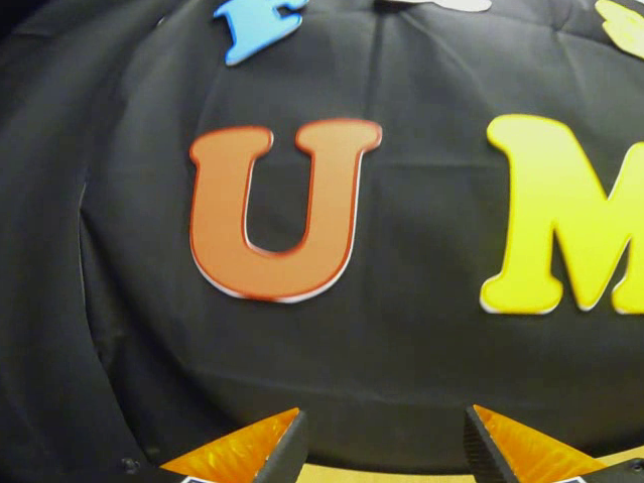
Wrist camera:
Based on this photo, what's the distance between the black cloth wall near (398, 354) and the spot at (333, 170)? Answer in a sentence.
Answer: The black cloth wall near (398, 354) and the spot at (333, 170) sit about 29.7 cm from each other.
farther from camera: the black cloth wall near (398, 354) or the spot at (123, 270)? Answer in a sentence.
Answer: Comparing the black cloth wall near (398, 354) with the spot at (123, 270), the object at greater depth is the spot at (123, 270).
Work out how far the spot at (546, 105) is from the camera's viewpoint. Use a full sentence.
Answer: The camera's distance to the spot at (546, 105) comes out to 34.2 cm.
what is distance of the spot at (333, 170) to the camera
Answer in a sentence.
Answer: From where the picture was taken, the spot at (333, 170) is about 43.4 cm away.
Who is nearer to the camera, the spot at (503, 270) or the spot at (158, 239)? Answer in a sentence.
Answer: Checking the spot at (503, 270) against the spot at (158, 239), the one with less depth is the spot at (503, 270).
Is it more than 15 cm from the camera to the spot at (477, 117)?
Answer: yes
camera to the spot at (633, 163) distance pls
Answer in a sentence.
Answer: The camera is separated from the spot at (633, 163) by 29.4 cm.
